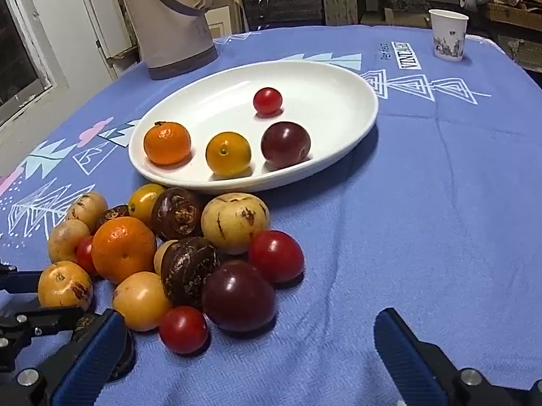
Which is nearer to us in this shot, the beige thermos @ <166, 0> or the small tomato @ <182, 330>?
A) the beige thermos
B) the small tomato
B
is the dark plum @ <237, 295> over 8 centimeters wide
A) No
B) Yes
A
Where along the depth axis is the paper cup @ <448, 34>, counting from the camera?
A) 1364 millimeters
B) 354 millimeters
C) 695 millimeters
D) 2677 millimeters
B
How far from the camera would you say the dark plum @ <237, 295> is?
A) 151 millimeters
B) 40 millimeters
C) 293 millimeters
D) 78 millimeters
A
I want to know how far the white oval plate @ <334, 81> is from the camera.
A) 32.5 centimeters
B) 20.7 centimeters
A
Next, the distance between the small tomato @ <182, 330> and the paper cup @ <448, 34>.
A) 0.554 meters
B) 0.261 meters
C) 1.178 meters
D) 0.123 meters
A
